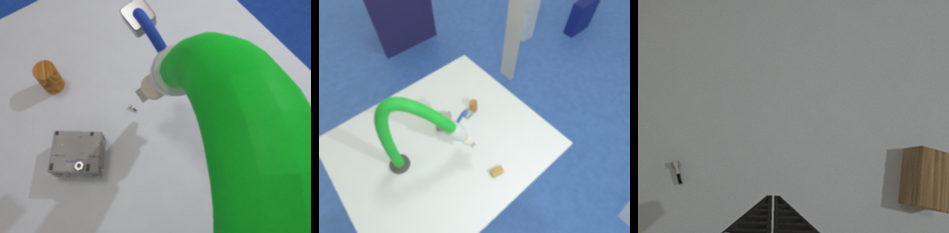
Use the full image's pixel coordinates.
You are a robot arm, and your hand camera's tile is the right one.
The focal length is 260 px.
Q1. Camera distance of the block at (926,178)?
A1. Looks like 0.240 metres.

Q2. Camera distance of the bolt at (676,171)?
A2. Looks like 0.204 metres.

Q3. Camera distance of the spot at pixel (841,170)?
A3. Looks like 0.249 metres.

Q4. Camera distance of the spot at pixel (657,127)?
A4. Looks like 0.213 metres.

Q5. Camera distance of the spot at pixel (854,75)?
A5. Looks like 0.277 metres.

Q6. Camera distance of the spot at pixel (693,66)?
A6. Looks like 0.233 metres.

